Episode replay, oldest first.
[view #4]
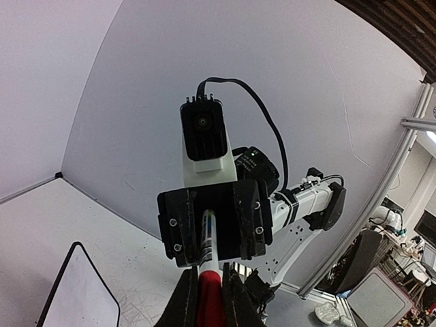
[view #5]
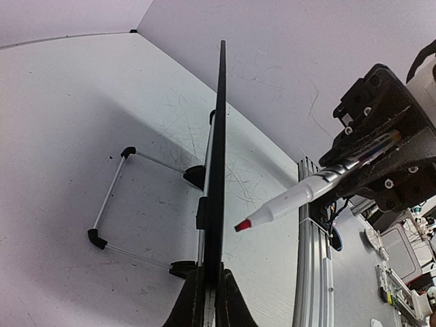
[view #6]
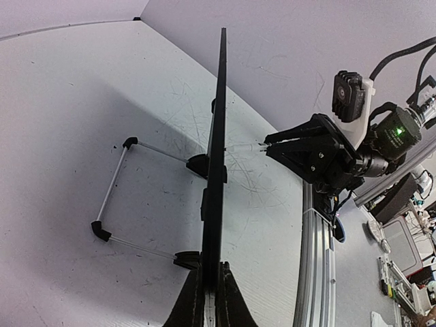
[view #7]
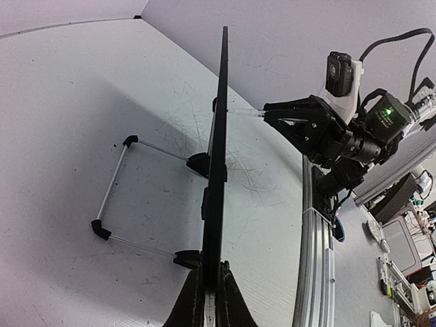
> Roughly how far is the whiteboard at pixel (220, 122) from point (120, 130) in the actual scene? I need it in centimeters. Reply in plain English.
About 26.5 cm apart.
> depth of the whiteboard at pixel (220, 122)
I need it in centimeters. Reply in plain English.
The depth is 10.8 cm.
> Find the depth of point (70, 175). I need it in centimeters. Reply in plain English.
Point (70, 175) sits about 24.0 cm away.
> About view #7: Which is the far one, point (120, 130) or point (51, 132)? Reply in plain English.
That's point (120, 130).
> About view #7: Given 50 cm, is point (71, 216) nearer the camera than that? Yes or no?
Yes.
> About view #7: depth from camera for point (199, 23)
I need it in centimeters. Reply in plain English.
Estimated at 64.8 cm.
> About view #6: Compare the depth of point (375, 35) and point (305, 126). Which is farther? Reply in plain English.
Point (375, 35) is farther.
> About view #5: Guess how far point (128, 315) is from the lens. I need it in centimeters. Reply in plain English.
18.8 cm or so.
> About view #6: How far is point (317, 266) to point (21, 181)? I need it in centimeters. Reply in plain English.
They're about 50.2 cm apart.
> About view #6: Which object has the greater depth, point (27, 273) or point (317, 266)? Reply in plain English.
Point (317, 266) sits farther back.
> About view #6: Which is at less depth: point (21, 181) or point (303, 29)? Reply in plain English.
Pretty sure it's point (21, 181).
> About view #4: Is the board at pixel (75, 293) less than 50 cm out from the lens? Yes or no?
Yes.
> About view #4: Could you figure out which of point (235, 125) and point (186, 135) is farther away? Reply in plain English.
That would be point (235, 125).
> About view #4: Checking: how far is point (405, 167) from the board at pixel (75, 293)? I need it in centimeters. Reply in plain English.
Estimated: 419.9 cm.
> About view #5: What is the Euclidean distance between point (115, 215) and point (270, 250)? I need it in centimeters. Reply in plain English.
The distance is about 26.8 cm.
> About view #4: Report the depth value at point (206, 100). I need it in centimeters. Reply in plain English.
Roughly 19.0 cm from the viewpoint.
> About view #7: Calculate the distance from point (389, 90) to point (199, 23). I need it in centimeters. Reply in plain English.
I'd say 63.5 cm.
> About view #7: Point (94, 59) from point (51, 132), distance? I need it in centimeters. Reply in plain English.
I get 21.3 cm.
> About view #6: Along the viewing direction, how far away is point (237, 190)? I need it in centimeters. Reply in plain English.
Estimated at 41.2 cm.
